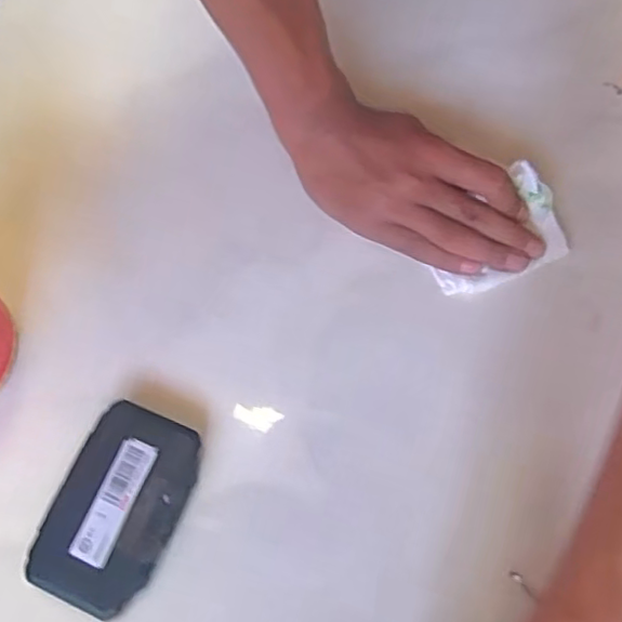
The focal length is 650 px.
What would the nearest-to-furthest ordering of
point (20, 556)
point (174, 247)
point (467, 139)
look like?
point (20, 556) < point (174, 247) < point (467, 139)

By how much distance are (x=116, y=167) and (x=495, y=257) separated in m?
0.289

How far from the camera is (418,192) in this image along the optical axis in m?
0.449

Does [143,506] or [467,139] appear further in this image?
[467,139]

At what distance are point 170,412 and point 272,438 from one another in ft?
0.235

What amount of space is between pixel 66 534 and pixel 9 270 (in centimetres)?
19.5

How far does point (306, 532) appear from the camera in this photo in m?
0.415

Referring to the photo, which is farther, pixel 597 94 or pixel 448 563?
pixel 597 94

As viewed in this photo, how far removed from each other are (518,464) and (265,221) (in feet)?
0.792

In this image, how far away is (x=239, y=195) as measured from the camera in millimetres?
487

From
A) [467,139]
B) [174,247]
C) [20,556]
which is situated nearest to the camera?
[20,556]

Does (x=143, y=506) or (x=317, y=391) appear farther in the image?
(x=317, y=391)

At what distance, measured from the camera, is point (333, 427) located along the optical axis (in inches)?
17.30

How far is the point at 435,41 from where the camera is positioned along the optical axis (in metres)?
0.566

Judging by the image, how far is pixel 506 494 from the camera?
0.420 meters

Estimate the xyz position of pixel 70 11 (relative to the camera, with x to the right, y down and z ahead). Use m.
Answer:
(-0.204, -0.252, 0.554)

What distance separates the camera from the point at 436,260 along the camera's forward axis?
1.517 ft

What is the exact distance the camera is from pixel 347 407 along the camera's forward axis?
1.460 feet

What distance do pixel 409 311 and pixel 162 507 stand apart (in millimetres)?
214

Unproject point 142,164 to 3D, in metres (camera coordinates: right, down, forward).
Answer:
(-0.130, -0.111, 0.500)

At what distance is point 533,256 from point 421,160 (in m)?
0.106

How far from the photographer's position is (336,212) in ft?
1.558

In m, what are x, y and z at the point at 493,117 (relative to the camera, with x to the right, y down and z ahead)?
(0.142, -0.151, 0.537)
